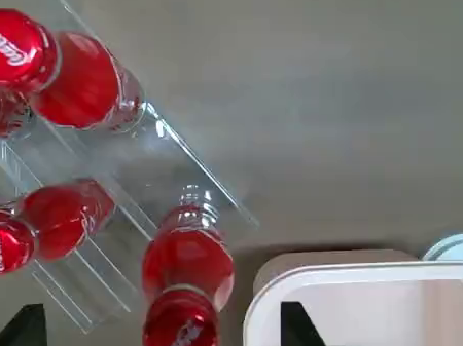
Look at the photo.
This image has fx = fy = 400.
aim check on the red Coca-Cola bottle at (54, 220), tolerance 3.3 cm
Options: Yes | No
No
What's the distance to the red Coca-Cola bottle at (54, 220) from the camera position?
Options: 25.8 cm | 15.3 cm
25.8 cm
